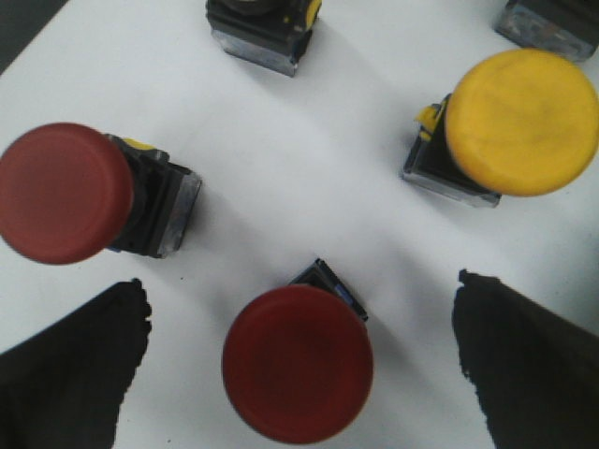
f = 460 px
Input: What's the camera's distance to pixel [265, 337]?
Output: Depth: 11.7 cm.
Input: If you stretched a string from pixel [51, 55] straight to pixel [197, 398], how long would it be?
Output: Roughly 15.9 cm in a straight line.
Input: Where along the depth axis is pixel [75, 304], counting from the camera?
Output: I'd say 19.5 cm.
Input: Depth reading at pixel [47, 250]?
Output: I'd say 11.9 cm.
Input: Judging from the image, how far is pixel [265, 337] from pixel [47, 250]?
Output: Close to 6.0 cm.
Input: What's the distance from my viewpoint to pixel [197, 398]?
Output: Looks like 18.9 cm.
